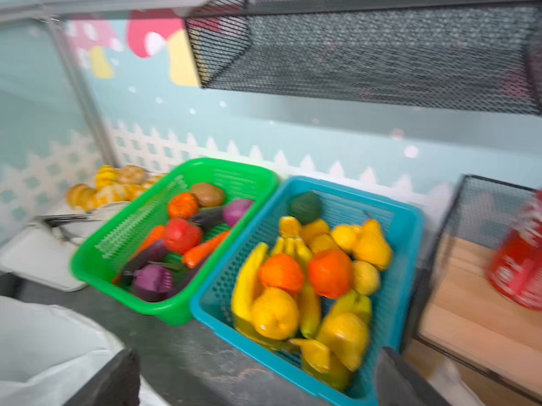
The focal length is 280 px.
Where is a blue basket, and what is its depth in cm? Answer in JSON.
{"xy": [345, 203], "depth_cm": 55.8}
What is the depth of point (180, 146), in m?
0.731
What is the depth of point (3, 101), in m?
0.632
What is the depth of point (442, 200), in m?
0.491
